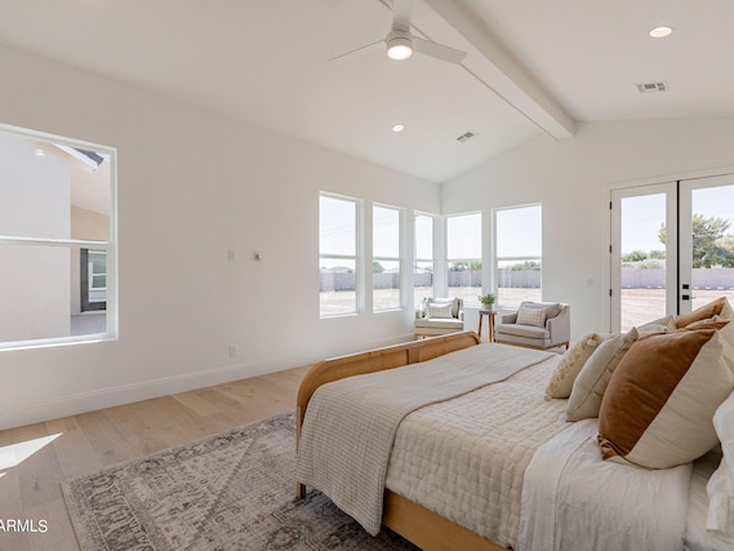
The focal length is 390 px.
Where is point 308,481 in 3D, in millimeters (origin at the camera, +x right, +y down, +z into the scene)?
(-284, 1009, 1908)

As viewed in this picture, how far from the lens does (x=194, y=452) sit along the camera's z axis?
258cm

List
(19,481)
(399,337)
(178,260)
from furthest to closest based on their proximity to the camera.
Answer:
(399,337) → (178,260) → (19,481)

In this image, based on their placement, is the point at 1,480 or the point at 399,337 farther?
the point at 399,337

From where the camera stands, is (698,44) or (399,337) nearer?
(698,44)

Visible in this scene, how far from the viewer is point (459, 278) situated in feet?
22.9

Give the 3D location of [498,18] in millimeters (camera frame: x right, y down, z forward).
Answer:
(1021, -1993, 3026)

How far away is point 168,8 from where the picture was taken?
9.02 ft

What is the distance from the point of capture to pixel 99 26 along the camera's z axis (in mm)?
2835

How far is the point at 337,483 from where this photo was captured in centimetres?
176

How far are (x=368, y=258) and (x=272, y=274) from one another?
5.46ft

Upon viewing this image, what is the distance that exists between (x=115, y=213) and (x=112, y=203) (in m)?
0.11

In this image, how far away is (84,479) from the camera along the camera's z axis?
2255 millimetres

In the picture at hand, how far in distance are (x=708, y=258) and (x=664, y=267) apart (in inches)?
16.4

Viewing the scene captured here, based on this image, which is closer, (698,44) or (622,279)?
(698,44)

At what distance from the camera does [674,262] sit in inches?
184

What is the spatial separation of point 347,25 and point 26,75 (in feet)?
8.29

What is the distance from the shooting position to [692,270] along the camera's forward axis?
15.0 ft

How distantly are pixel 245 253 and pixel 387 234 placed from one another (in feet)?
8.55

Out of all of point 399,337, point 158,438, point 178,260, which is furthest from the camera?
point 399,337

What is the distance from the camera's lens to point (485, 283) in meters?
6.49

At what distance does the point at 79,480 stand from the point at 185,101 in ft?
10.9

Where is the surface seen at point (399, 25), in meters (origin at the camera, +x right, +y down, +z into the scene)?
(0.19, -1.51, 2.35)
